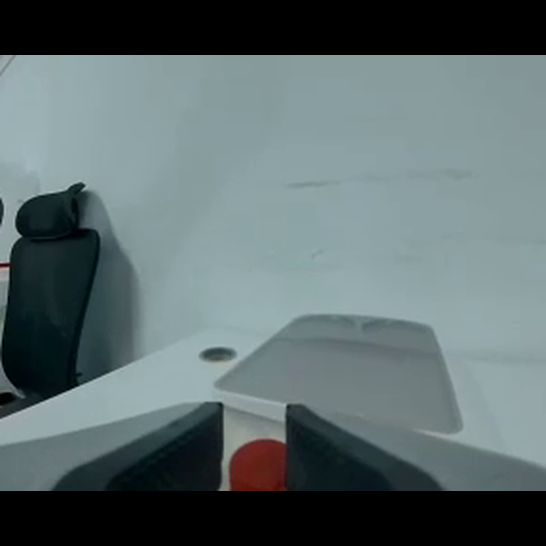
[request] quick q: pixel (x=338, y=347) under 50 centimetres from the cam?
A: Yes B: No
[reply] A
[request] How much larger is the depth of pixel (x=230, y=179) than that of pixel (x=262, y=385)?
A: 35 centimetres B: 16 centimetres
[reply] A
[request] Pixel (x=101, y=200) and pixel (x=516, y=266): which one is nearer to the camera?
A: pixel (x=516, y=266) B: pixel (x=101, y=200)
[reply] A
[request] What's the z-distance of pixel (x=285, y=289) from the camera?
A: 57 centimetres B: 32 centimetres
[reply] A
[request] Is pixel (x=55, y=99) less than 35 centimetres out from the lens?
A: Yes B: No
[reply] B
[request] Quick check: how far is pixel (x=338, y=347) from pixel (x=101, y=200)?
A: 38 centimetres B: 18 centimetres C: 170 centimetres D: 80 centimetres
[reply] D
